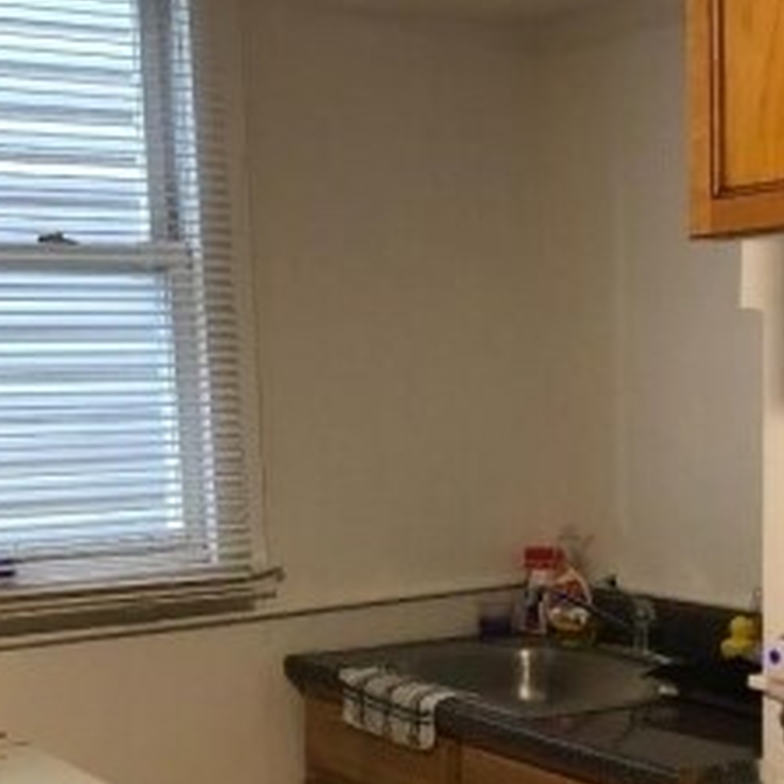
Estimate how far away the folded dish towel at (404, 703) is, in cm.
293.9
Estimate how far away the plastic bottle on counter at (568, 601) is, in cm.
337.2
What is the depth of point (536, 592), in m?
3.447
